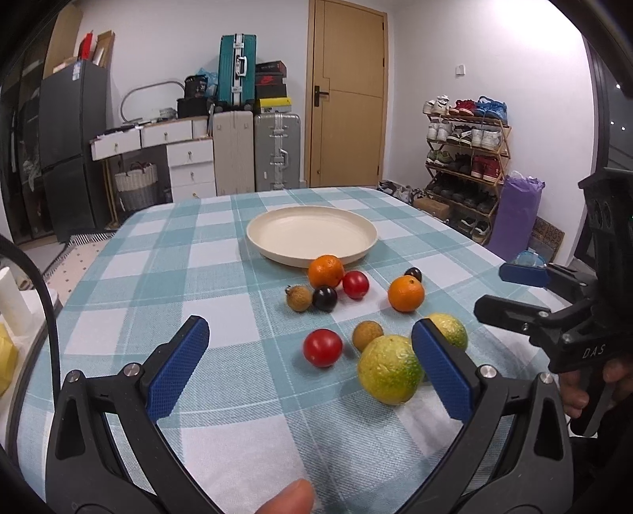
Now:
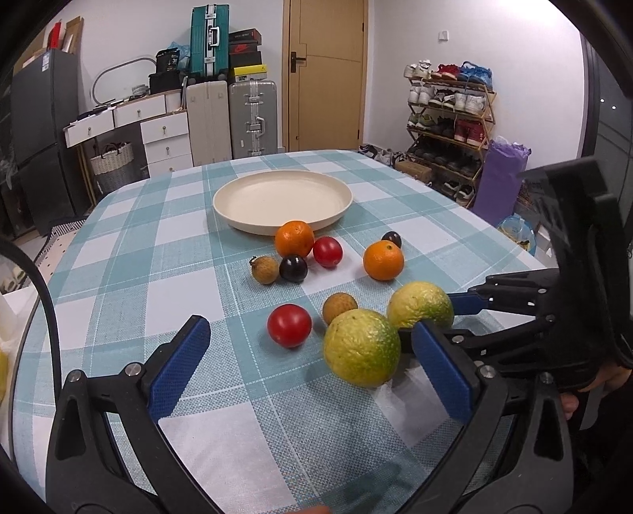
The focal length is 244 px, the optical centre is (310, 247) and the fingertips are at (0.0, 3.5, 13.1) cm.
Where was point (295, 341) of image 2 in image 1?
[328, 362]
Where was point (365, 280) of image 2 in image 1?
[389, 311]
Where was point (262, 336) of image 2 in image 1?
[296, 357]
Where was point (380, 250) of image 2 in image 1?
[403, 283]
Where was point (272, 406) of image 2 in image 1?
[304, 419]
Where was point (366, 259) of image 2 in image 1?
[391, 292]
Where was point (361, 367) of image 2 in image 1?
[385, 382]
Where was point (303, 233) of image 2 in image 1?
[334, 267]
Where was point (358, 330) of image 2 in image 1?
[392, 350]
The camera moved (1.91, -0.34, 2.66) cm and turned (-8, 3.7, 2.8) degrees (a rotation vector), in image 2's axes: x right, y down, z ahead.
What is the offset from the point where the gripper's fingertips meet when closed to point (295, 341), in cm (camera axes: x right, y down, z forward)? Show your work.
Same point in image 1: (328, 362)
Lens distortion: too large to triangulate
Estimated depth ≈ 18.6 cm
Right of the camera ≈ -1.2 cm
Down from the camera ≈ 7.6 cm
From the fingertips = (right, down, depth) - fingertips = (-1.2, 7.6, 18.6) - (0.0, 3.5, 13.1) = (-1.2, 4.1, 5.5) cm
Between the fingers? no
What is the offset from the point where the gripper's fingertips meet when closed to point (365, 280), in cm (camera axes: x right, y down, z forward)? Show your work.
Same point in image 1: (389, 311)
Lens distortion: small
With the camera's turn undone = (389, 311) rotated by (8, -3.7, -2.8) degrees = (372, 271)
Parallax in y = 271 - 280 = -9 px, too small to triangulate
Estimated depth ≈ 27.1 cm
Right of the camera ≈ 6.3 cm
Down from the camera ≈ 3.8 cm
From the fingertips = (right, down, depth) - fingertips = (6.3, 3.8, 27.1) - (0.0, 3.5, 13.1) = (6.3, 0.3, 14.0) cm
Between the fingers? no
